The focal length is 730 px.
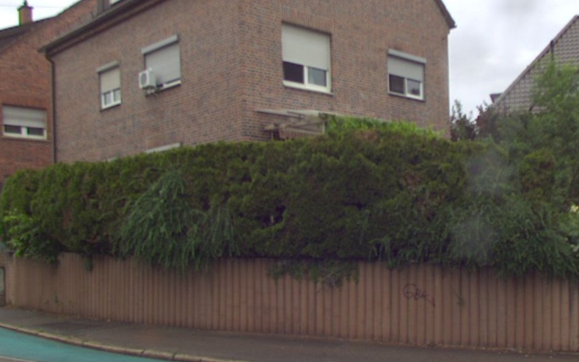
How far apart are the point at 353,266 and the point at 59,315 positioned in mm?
8962

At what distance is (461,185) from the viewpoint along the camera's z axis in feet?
45.4

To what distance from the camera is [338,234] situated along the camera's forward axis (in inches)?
571

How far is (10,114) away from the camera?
103 feet

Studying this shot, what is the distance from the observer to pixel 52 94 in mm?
26422

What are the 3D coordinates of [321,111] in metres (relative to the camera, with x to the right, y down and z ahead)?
(0.87, -1.79, 20.06)

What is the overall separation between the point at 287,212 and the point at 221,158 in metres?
1.90

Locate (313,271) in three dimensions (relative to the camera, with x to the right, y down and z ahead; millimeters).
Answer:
(514, 1806, 15019)

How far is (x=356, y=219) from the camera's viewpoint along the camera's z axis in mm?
14325

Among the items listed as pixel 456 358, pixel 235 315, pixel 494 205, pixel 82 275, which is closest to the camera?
pixel 456 358

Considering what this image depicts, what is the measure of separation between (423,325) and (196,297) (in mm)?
5144

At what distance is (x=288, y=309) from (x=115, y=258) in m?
5.04

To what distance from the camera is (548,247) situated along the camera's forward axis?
1344 cm

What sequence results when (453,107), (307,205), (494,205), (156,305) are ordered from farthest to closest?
(453,107) → (156,305) → (307,205) → (494,205)

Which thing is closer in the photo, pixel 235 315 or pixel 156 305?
pixel 235 315

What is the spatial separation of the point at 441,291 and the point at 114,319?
8.19m

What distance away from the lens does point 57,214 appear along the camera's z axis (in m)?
18.6

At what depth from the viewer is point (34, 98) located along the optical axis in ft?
105

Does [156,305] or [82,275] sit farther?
[82,275]

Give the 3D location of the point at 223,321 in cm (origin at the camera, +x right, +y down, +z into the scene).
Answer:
(-142, 298, 1581)

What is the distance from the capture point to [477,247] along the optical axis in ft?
44.8

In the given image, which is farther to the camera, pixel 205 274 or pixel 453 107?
pixel 453 107

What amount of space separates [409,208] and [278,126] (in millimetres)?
5310
